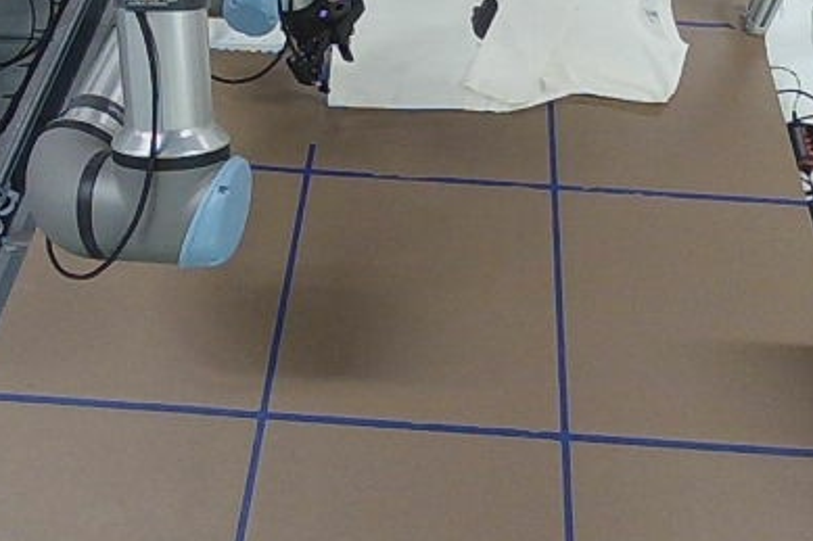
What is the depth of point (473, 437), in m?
1.006
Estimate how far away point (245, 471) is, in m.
0.980
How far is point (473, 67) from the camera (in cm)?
138.6
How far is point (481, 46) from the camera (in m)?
1.403
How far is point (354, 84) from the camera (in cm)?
135.9
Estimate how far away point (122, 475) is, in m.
0.978
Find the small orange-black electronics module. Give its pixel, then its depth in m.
(809, 143), 1.382 m
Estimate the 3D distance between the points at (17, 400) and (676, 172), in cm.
103.3
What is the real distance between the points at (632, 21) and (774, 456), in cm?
81.2
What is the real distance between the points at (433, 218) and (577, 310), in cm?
25.9
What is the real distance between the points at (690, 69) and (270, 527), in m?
1.030
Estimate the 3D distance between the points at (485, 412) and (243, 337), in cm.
35.2
